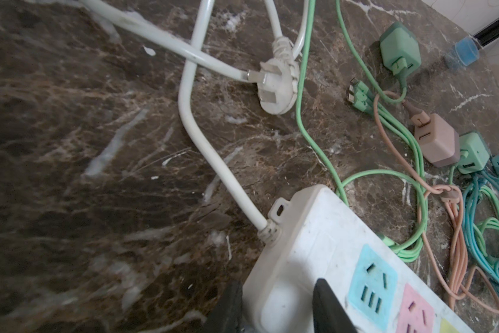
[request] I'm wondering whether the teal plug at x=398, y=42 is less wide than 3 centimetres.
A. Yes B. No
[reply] B
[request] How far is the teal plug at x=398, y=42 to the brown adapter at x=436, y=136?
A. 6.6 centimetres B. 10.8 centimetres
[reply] B
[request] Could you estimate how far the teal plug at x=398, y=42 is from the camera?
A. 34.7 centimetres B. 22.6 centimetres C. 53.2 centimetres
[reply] B
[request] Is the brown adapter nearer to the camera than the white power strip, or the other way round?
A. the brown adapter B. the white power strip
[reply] B
